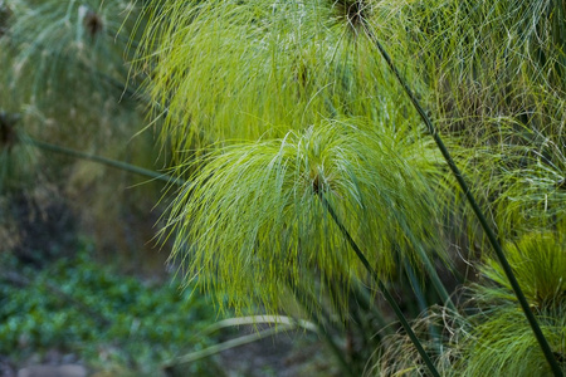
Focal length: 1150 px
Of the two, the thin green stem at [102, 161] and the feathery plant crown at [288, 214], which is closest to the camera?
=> The feathery plant crown
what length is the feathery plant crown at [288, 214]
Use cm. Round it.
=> Approximately 39 cm
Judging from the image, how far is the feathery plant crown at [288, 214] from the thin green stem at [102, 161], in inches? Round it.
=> Approximately 44 in
